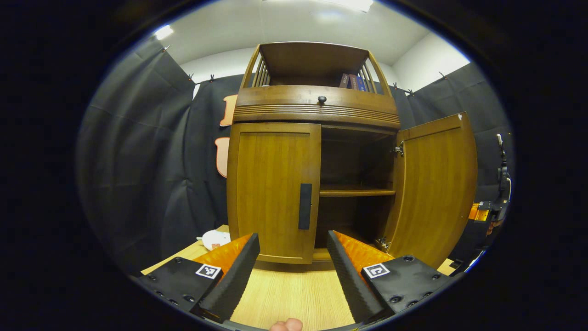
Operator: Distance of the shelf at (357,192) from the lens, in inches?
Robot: 16.7 in
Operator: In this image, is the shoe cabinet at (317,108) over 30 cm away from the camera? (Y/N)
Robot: Y
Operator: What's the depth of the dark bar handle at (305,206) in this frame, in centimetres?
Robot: 37.6 cm
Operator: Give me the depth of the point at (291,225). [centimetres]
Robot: 41.8 cm
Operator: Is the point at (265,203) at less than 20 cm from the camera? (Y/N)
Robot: N
